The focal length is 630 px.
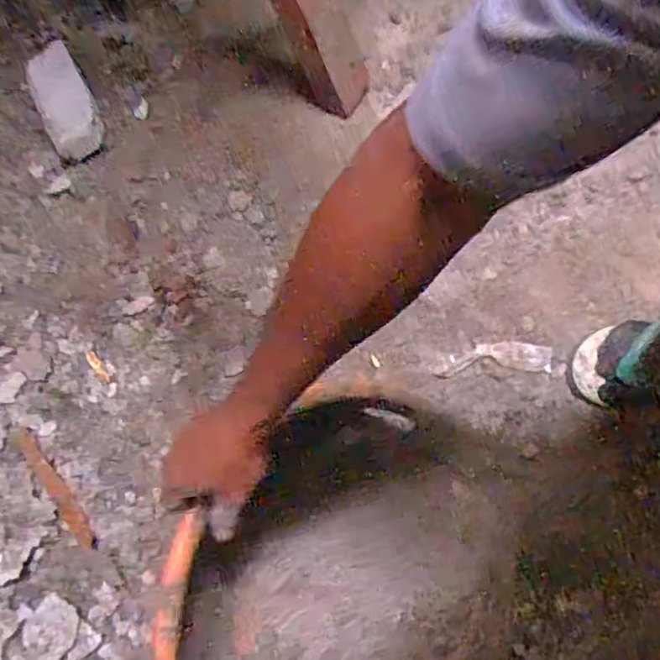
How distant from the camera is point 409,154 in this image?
104.6cm

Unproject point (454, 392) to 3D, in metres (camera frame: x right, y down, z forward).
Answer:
(0.163, 0.082, 0.830)

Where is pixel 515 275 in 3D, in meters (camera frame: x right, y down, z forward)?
(0.256, -0.075, 0.873)

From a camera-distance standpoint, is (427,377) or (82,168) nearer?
(427,377)

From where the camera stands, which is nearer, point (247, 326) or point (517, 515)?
point (517, 515)

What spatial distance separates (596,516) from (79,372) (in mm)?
690

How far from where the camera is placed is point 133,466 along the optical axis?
0.790 m

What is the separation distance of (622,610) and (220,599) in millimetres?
460

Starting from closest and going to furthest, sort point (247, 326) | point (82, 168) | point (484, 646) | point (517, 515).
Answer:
1. point (484, 646)
2. point (517, 515)
3. point (247, 326)
4. point (82, 168)

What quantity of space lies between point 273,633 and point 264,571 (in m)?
0.063

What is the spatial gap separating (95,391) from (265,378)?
0.732 ft

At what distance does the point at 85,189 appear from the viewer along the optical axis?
96.4cm

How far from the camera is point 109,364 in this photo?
2.798ft

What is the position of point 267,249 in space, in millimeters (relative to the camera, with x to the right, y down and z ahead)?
(-92, -118, 931)

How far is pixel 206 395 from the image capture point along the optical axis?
0.841 m

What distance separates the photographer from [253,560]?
0.704m

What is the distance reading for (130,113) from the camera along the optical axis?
38.33 inches

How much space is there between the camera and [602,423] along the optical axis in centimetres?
81.0

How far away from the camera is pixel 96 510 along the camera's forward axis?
765mm

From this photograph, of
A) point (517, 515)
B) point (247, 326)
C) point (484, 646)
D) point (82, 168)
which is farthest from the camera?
point (82, 168)

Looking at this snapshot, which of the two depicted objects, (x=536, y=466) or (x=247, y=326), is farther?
(x=247, y=326)

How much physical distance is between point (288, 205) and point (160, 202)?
0.190 meters

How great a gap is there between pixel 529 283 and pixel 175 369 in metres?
0.495
